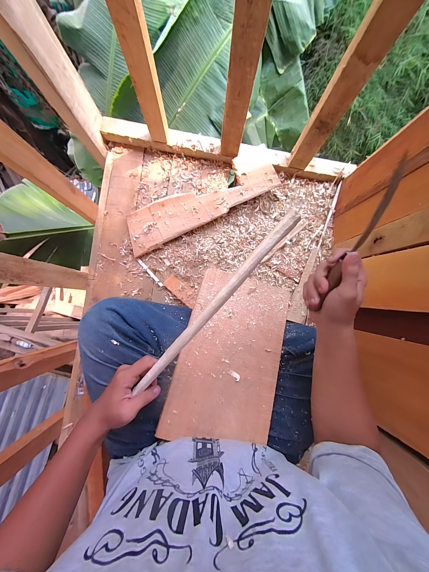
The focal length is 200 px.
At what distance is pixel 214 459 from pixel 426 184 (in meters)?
0.565

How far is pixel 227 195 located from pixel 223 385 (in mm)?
487

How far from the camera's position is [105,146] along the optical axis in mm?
590

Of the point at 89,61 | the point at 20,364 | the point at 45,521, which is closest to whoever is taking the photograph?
the point at 45,521

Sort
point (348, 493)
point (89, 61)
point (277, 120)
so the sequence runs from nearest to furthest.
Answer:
point (348, 493) → point (89, 61) → point (277, 120)

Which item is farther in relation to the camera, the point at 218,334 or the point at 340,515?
the point at 218,334

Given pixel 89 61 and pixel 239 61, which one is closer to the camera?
pixel 239 61

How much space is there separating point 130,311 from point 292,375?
341 millimetres

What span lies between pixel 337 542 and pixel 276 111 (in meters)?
1.715

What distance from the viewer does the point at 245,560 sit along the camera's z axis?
0.171m

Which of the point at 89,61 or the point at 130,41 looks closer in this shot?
the point at 130,41

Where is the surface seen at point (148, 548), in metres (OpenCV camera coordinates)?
(-0.059, 0.234, 0.176)

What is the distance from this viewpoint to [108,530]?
199 mm

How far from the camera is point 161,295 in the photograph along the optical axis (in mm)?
586

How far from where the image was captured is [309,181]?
60.8 centimetres

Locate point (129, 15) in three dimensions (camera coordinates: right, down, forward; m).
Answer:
(-0.133, -0.425, 0.310)

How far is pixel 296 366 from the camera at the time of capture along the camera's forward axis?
0.406m

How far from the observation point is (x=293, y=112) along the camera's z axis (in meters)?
1.235

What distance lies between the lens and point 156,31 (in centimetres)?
90.3

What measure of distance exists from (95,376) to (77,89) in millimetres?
632

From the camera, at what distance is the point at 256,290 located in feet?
1.423

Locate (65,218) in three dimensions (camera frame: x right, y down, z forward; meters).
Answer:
(-0.740, -0.333, 0.979)

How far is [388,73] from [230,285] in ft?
9.155
